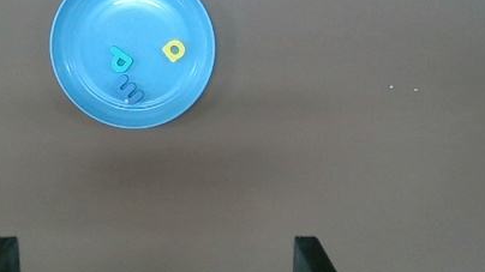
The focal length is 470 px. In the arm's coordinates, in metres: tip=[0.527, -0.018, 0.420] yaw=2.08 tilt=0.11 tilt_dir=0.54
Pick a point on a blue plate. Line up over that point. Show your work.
Blue plate: at (131, 35)
Where the gripper would land: (177, 55)
Gap right in the image ≈ -0.056 m
Gap up in the image ≈ 0.025 m
Image right, in the arm's axes = (cos(yaw), sin(yaw)) = (cos(2.08), sin(2.08)) = (-0.487, 0.873)
Image up, in the arm's axes = (-sin(yaw), cos(yaw)) = (-0.873, -0.487)
Move = gap right × image right + gap up × image up = -0.056 × (-0.487, 0.873) + 0.025 × (-0.873, -0.487) = (0.005, -0.061) m
Target = tip + move = (0.527, -0.018) + (0.005, -0.061) = (0.532, -0.079) m
Length of the move = √(0.005² + (-0.061)²) = 0.061 m
Already lined up (within 0.02 m)? 0.061 ≥ 0.02, so no
